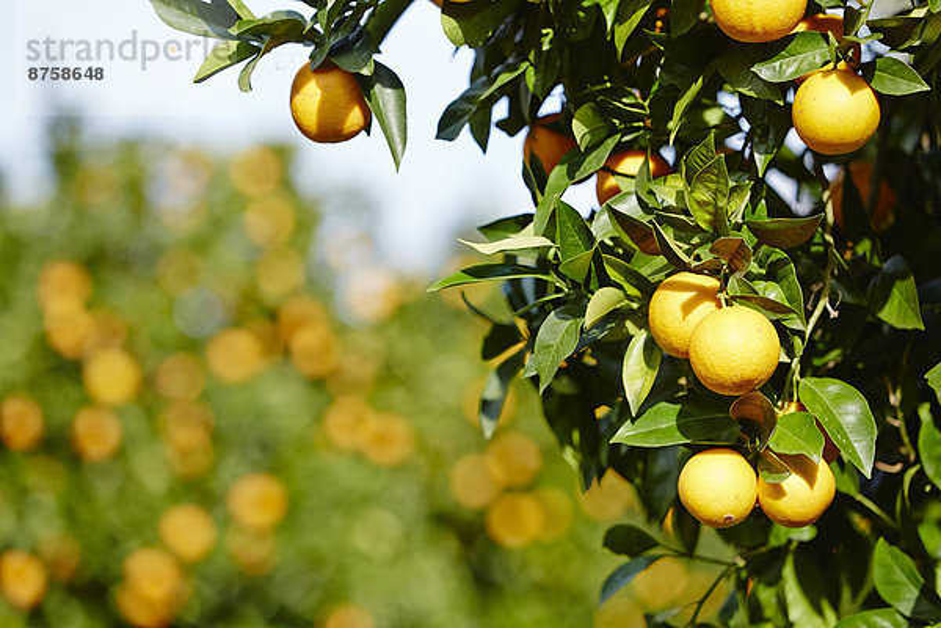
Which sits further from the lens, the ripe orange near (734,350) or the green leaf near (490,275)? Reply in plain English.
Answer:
The green leaf is the farther one.
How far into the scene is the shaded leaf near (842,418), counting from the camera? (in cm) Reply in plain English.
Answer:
The shaded leaf near (842,418) sits about 115.0 centimetres away.
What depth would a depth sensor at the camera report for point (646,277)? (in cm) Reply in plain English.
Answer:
Roughly 116.8 centimetres.
